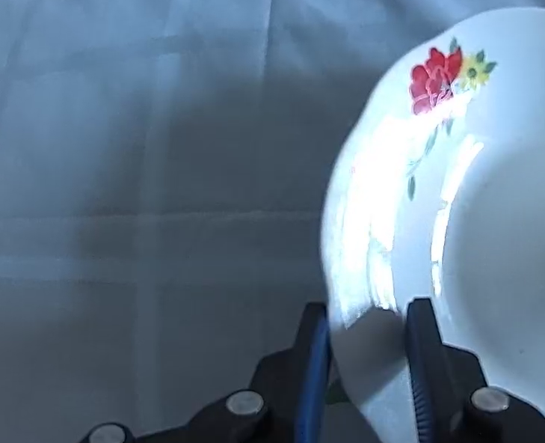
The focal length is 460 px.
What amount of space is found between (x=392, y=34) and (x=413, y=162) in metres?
0.08

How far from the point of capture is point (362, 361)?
112 millimetres

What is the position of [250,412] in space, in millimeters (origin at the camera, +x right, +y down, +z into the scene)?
(-5, 34, 77)

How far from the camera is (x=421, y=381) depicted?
0.280ft

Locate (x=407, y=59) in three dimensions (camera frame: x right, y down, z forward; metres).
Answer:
(0.039, -0.049, 0.126)

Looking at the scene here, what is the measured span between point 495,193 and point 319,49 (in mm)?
97

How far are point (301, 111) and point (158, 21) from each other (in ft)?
0.30

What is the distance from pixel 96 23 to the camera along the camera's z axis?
0.694 ft

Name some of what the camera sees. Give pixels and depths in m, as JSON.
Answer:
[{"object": "table", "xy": [173, 2], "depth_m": 0.205}]

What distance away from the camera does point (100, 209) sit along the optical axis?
185 millimetres

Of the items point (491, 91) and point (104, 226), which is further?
point (104, 226)

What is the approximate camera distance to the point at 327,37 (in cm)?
18.7

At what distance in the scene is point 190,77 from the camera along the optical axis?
0.19 m

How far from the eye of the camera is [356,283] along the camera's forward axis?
11.9 cm

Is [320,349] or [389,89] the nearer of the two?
[320,349]

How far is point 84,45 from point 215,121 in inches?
3.64

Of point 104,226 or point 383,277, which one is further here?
point 104,226

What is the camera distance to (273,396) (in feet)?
0.27
